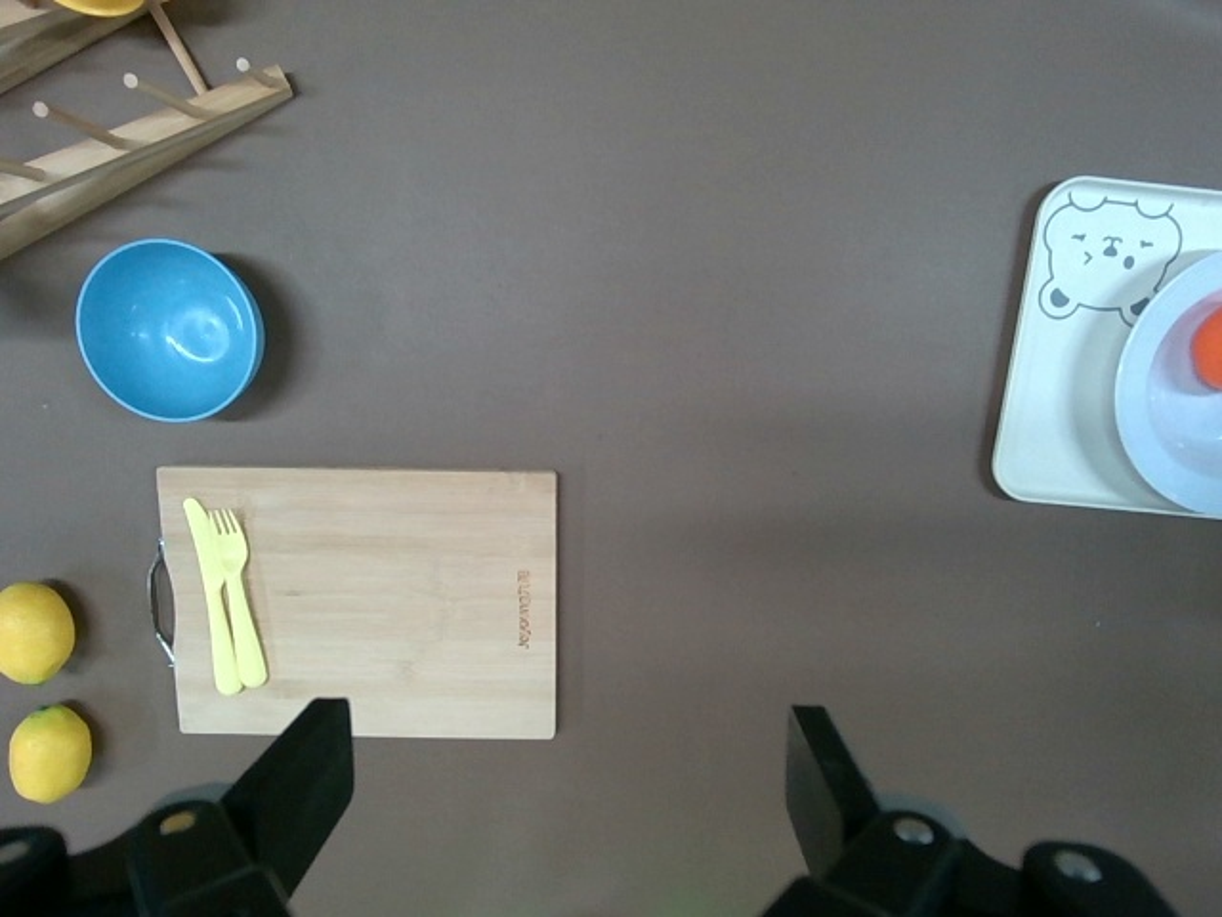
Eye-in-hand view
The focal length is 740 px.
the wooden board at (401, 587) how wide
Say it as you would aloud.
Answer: thirty-two centimetres
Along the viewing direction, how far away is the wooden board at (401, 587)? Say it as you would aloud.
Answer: sixty-three centimetres
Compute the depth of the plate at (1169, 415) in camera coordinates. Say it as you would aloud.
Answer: sixty-two centimetres
